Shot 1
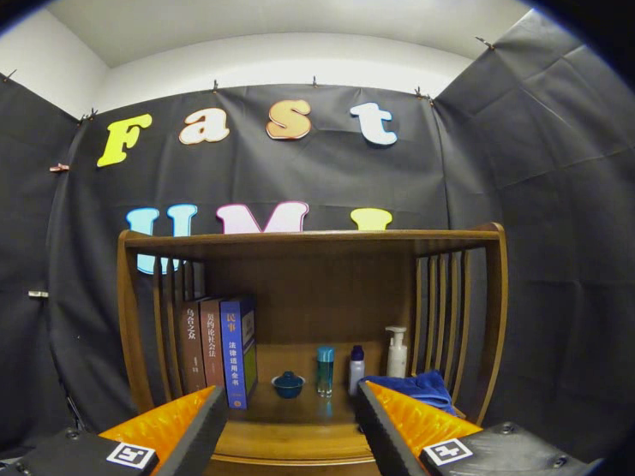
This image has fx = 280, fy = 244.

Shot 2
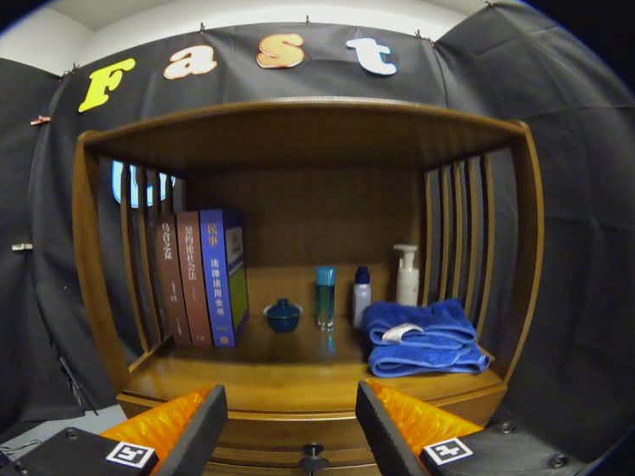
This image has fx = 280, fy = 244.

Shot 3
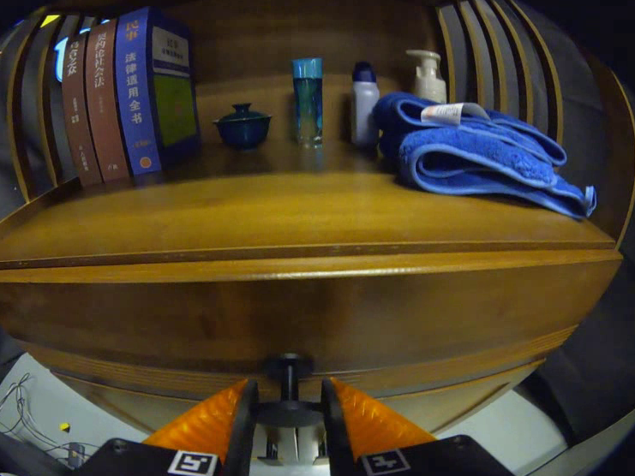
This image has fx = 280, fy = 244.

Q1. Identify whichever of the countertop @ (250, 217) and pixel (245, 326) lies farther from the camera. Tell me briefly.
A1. The countertop @ (250, 217) sits farther back.

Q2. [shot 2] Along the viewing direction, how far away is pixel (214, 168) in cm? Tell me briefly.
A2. Around 50.2 cm.

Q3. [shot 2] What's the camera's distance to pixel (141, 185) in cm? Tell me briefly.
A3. That's 38.3 cm.

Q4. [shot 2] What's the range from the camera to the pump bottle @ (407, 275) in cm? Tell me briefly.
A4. It's 50.9 cm away.

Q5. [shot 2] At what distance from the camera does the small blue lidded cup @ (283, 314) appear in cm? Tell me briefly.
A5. About 48.8 cm.

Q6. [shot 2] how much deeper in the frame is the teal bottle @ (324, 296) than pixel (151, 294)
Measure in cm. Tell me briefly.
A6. 12.1 cm, approximately.

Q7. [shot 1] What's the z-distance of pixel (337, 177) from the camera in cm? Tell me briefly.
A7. It's roughly 106.6 cm from the lens.

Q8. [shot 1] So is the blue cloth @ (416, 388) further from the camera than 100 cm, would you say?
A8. no

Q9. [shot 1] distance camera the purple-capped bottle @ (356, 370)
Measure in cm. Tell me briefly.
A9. Roughly 52.6 cm.

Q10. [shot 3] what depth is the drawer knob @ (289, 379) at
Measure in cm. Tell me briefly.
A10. Estimated at 11.3 cm.

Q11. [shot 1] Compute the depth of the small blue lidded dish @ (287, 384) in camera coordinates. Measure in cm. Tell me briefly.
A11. It's roughly 50.6 cm from the lens.

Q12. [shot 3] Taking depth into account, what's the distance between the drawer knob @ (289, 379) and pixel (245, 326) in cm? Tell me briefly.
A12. Roughly 3.7 cm in a straight line.

